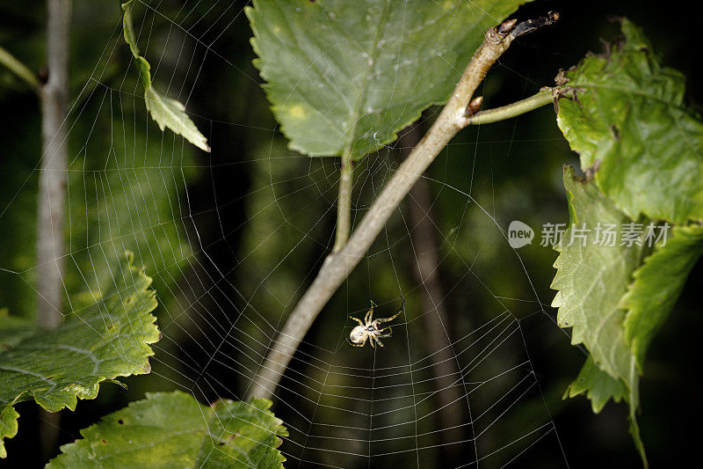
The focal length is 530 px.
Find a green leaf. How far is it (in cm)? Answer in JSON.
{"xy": [597, 296], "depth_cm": 9.7}
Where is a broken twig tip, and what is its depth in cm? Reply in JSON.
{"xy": [534, 24], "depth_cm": 9.2}
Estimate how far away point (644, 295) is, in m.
0.090
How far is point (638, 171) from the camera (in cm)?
8.7
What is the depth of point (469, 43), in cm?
11.2
